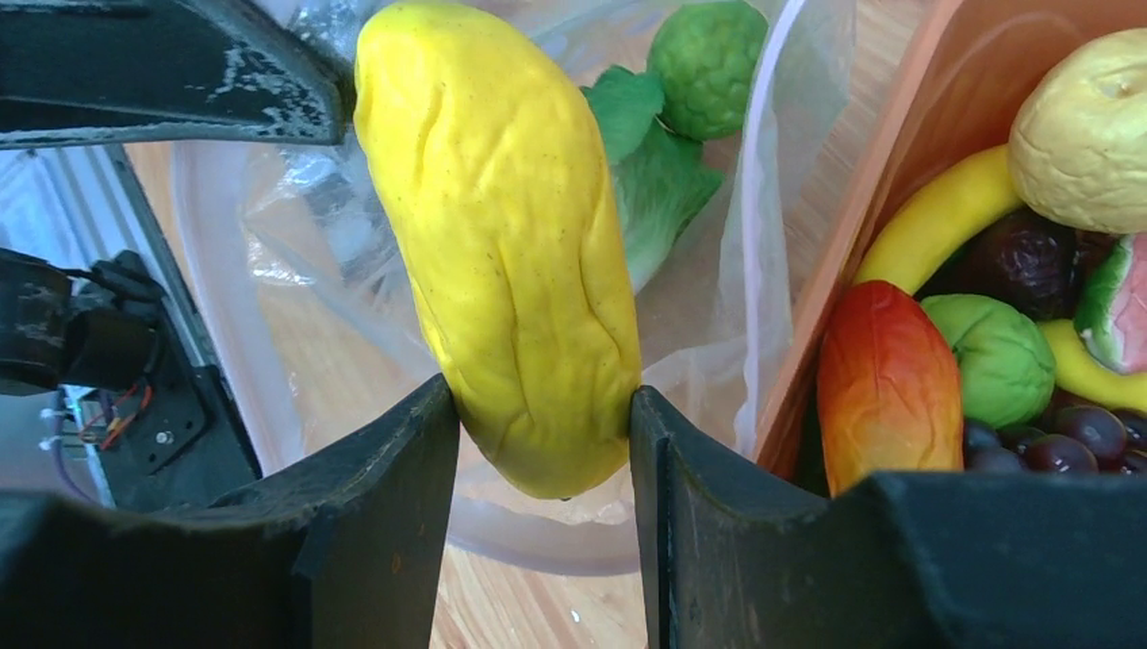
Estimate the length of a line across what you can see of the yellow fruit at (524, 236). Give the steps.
True size ≈ 4.6 cm
Opposite edges: (408, 275), (616, 206)
Apparent size = √((616 − 408)² + (275 − 206)²) = 219 px
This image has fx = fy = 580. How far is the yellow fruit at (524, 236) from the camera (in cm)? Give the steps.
Distance = focal length × true size ÷ apparent size = 580 × 4.6 ÷ 219 = 12.2 cm
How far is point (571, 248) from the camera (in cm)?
11.7
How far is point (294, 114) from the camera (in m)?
0.11
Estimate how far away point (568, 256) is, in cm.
11.7
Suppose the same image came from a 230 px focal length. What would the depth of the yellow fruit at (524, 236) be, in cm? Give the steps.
Distance = focal length × true size ÷ apparent size = 230 × 4.6 ÷ 219 = 4.8 cm
